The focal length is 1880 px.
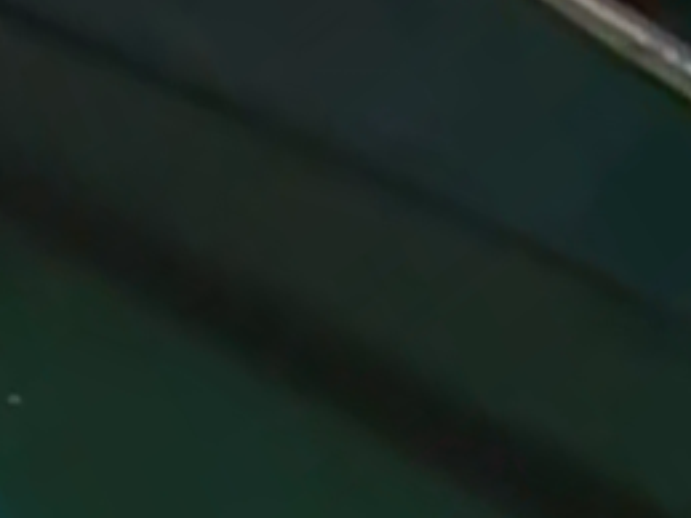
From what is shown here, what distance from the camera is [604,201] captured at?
91.5 cm

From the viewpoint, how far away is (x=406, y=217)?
86.9 cm

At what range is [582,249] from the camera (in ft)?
3.02

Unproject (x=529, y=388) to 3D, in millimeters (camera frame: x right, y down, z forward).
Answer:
(84, 60, 884)

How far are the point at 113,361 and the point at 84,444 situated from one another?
0.04 meters

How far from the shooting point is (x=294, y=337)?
83.9 centimetres

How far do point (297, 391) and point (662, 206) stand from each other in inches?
7.97

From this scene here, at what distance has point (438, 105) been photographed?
93.3 cm

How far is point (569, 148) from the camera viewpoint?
922 millimetres

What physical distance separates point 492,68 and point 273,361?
0.621 feet

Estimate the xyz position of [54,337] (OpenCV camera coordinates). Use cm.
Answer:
(-12.4, 3.3, 80.0)

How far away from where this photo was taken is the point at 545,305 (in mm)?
896

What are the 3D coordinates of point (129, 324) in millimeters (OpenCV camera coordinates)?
(-94, 28, 816)

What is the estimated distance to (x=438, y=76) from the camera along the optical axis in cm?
93.1

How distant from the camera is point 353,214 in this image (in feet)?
2.81
